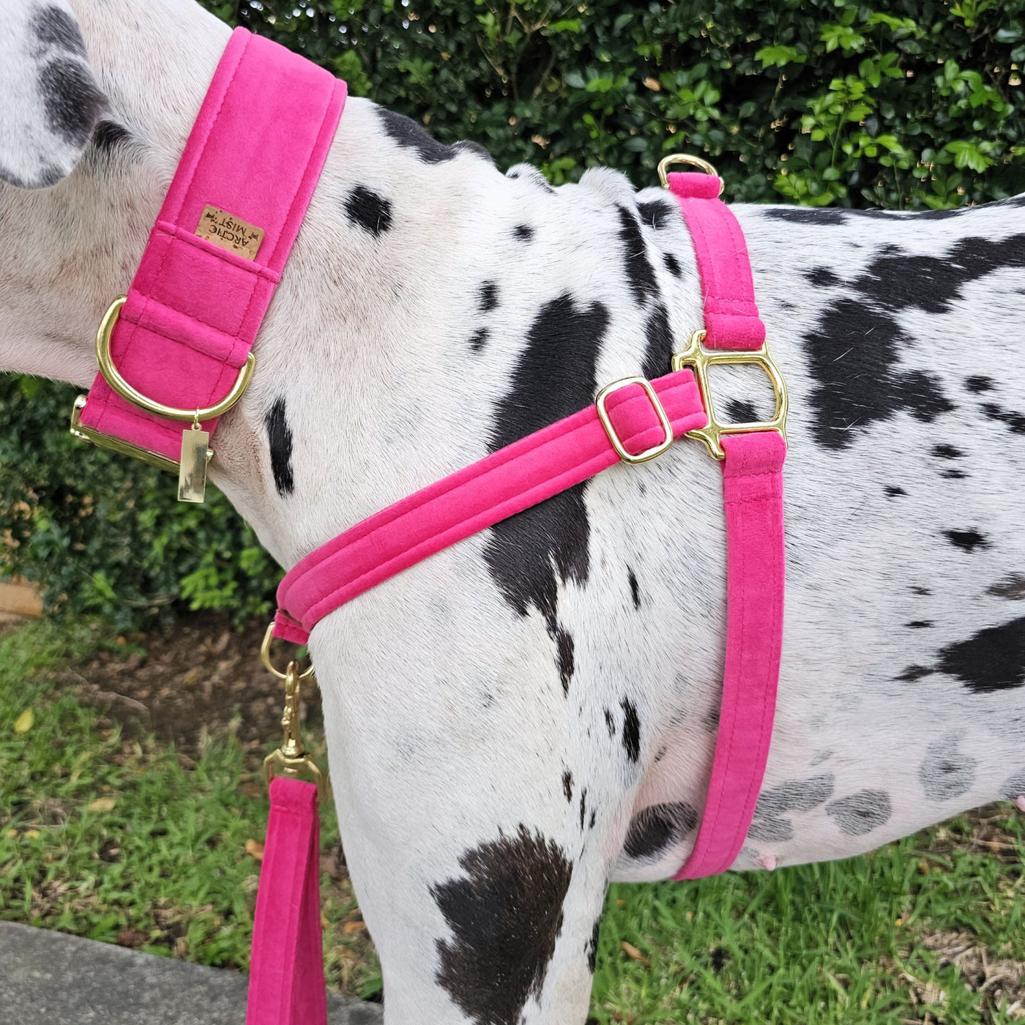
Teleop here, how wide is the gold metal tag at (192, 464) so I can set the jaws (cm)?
1.5 centimetres
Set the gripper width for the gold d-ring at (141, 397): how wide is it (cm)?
8.1 centimetres
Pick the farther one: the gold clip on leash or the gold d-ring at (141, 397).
the gold clip on leash
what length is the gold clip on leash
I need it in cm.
11.8 centimetres
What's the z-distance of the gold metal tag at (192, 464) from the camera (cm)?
73.5 centimetres
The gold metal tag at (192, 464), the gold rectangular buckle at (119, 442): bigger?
the gold rectangular buckle
